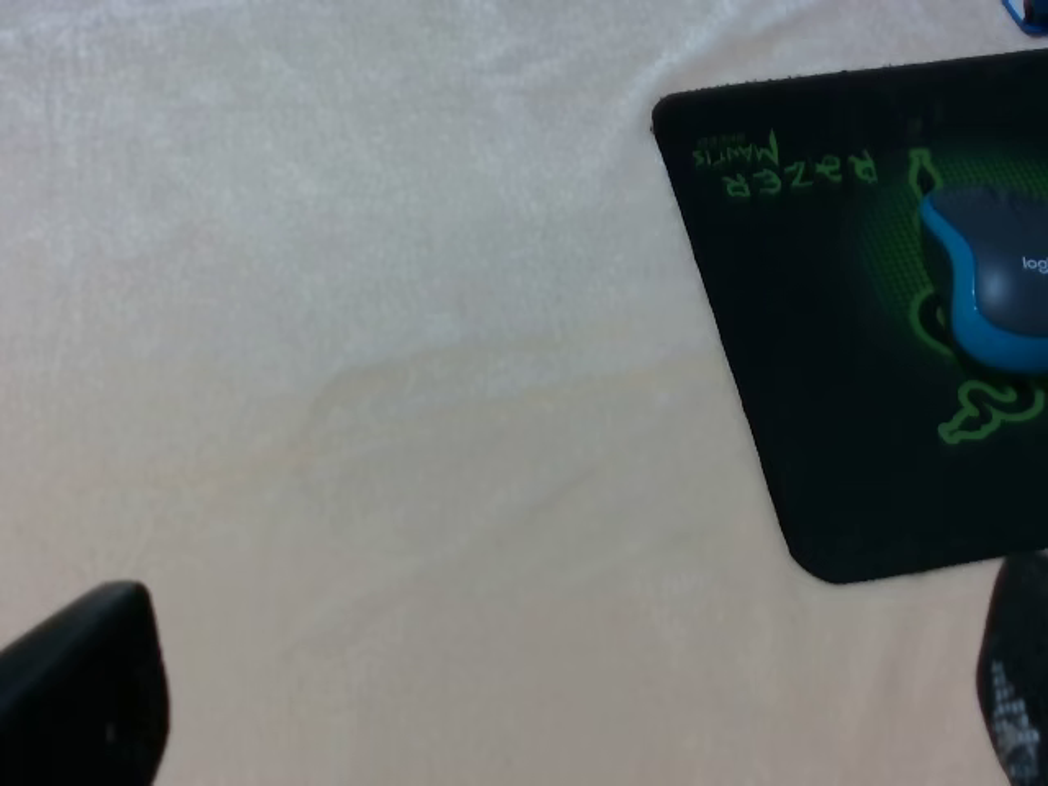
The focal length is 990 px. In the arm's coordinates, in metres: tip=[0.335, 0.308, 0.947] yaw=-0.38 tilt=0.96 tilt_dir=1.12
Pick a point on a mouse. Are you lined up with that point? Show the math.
Mouse: at (984, 233)
Going straight down, the gripper lands: below the picture
Offset right in the picture ≈ 0.194 m
Offset up in the picture ≈ 0.222 m
Picture right, in the arm's axes = (cos(yaw), sin(yaw)) = (cos(-0.38), sin(-0.38)) = (0.929, -0.371)
Picture up, in the arm's axes = (-sin(yaw), cos(yaw)) = (0.371, 0.929)
Move = offset right × picture right + offset up × picture up = 0.194 × (0.929, -0.371) + 0.222 × (0.371, 0.929) = (0.263, 0.134) m
Target = tip + move = (0.335, 0.308) + (0.263, 0.134) = (0.598, 0.442) m
Distance to move = √(0.263² + 0.134²) = 0.295 m
Lined up (within 0.02 m)? 0.295 ≥ 0.02, so no
